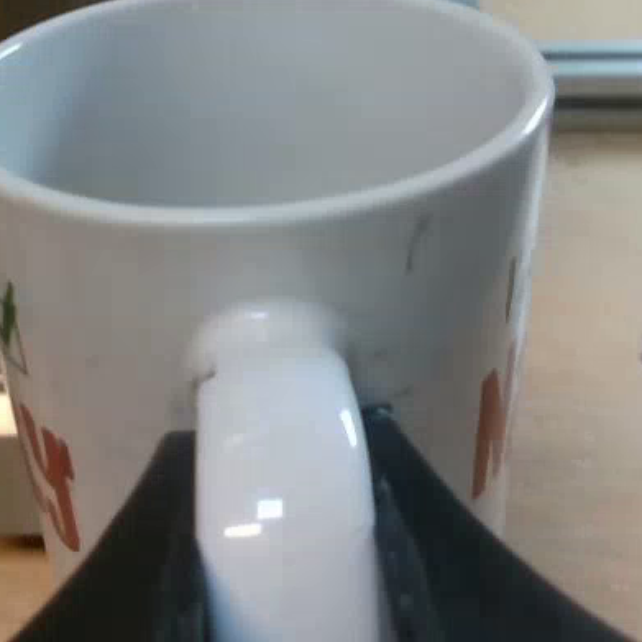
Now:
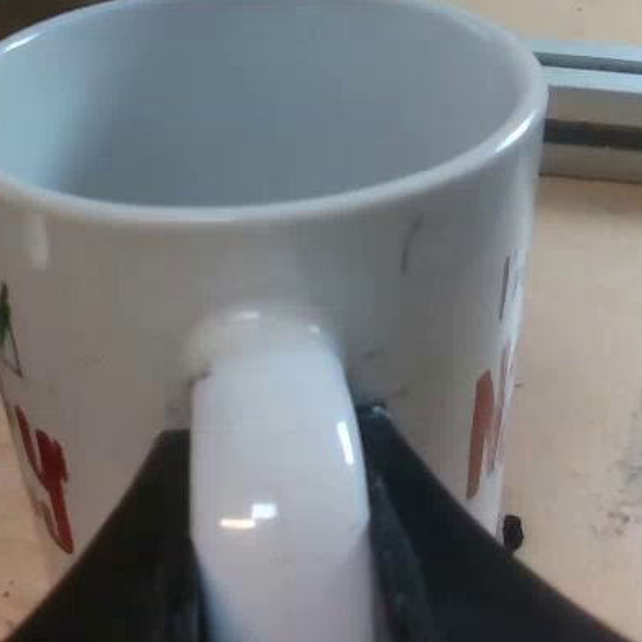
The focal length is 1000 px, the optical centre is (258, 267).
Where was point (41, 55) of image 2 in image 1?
moved
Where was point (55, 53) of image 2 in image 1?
moved
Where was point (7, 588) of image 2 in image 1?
hidden
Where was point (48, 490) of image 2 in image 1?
on the gripper
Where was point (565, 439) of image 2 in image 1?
out of view
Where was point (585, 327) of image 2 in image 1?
out of view
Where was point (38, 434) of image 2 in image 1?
on the gripper
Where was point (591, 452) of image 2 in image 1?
out of view
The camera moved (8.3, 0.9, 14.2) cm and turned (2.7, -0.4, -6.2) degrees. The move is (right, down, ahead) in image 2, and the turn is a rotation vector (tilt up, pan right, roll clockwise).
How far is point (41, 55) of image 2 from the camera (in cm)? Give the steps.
In image 1: it moved, so can't triangulate
Depth by eye ≈ 15.9 cm
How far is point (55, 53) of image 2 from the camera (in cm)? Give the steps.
In image 1: it moved, so can't triangulate
Depth by eye ≈ 16.1 cm
